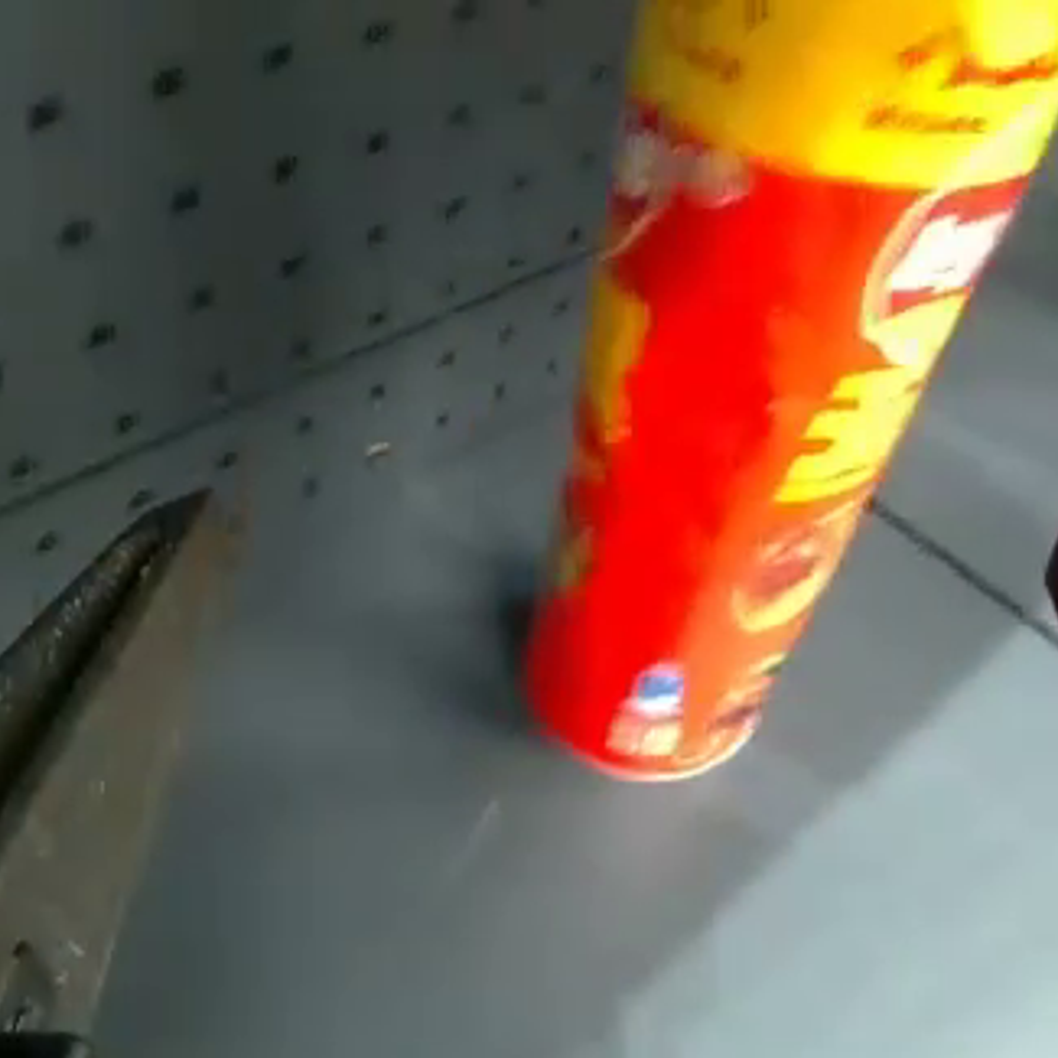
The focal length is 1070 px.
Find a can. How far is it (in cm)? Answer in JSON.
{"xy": [838, 118], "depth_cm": 14.8}
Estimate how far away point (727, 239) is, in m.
0.17
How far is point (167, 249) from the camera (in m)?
0.23
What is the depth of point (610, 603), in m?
0.24
